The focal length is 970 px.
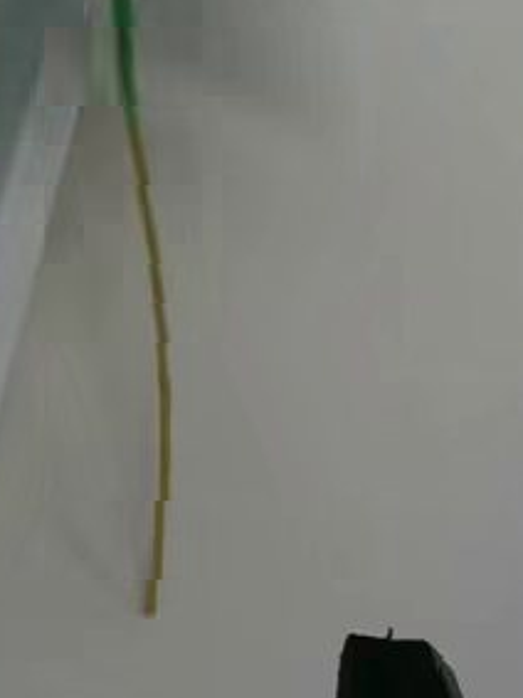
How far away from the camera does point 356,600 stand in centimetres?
32.3

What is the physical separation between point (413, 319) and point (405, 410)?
0.030 metres

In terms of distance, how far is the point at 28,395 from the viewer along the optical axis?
0.258m

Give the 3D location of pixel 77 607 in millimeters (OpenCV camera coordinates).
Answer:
(-50, 69, 270)

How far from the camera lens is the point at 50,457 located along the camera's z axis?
0.262 meters

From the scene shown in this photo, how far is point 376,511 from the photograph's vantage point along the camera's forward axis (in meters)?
0.325

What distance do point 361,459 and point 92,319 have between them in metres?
0.103

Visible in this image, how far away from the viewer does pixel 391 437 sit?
327 millimetres

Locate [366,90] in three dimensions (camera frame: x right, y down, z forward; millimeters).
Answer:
(35, -85, 315)

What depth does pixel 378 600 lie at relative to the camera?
0.327 m

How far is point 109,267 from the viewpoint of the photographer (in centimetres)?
26.8

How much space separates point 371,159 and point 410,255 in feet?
0.115

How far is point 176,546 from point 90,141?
11.7cm

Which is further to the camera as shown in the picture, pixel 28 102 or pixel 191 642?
pixel 191 642

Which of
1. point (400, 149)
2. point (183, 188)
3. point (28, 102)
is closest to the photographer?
point (28, 102)

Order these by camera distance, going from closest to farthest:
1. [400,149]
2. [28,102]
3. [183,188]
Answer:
[28,102]
[183,188]
[400,149]

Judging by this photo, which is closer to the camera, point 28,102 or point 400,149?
point 28,102

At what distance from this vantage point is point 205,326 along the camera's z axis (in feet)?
0.939

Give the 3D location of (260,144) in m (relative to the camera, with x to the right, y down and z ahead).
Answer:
(0.000, -0.063, 0.293)

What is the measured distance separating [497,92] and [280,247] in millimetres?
111

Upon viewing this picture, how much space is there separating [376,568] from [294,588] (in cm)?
3.1

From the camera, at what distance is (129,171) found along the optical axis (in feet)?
0.884

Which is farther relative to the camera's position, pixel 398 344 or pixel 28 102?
pixel 398 344
